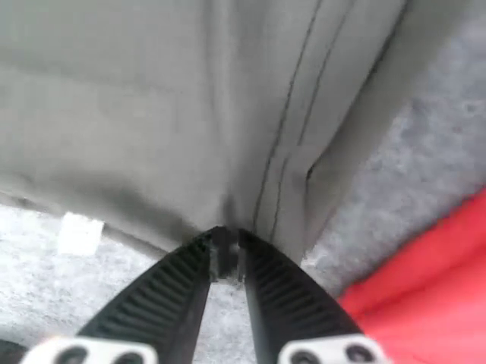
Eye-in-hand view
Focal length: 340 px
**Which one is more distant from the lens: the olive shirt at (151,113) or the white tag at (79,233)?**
The more distant is the white tag.

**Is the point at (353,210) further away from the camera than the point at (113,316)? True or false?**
True

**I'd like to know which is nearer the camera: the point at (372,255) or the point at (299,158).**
The nearer one is the point at (299,158).

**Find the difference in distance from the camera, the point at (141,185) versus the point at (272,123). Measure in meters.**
It's 0.026 m deeper.

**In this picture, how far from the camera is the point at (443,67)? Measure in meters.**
0.089 m or so.

